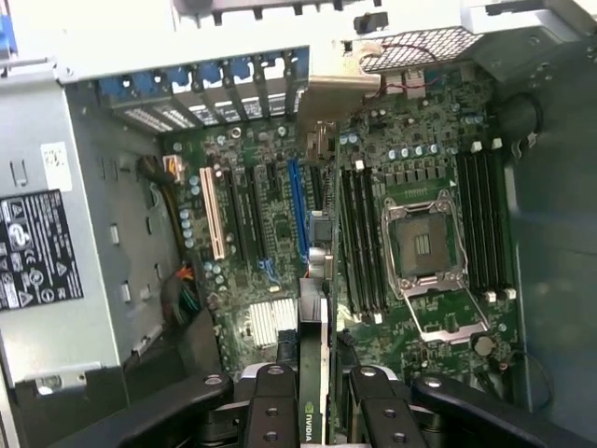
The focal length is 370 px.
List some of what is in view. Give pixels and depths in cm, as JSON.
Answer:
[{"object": "gpu", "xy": [316, 308], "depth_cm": 13.5}]

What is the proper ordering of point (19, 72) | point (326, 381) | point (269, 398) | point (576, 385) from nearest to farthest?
point (269, 398) → point (326, 381) → point (19, 72) → point (576, 385)

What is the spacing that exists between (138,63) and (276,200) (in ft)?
0.59

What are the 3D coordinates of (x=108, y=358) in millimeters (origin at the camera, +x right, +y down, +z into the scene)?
(-110, 76, 212)

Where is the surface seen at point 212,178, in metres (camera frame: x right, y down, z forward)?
(-0.078, -0.045, 0.333)

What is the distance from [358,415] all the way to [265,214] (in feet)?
0.89

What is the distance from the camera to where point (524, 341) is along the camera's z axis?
0.36 meters

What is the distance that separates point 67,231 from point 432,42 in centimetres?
25.6

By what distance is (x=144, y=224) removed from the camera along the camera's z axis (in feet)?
0.93

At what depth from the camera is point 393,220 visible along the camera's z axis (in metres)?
0.35

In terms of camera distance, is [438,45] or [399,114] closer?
[438,45]

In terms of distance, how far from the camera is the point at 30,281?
20.5 cm

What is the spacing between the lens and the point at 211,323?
32.8 cm

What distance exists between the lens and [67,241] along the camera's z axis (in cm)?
20.5

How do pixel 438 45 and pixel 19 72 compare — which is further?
pixel 438 45

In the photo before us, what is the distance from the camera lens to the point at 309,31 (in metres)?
0.20

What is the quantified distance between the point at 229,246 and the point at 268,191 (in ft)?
0.21

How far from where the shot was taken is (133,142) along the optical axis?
0.929 ft
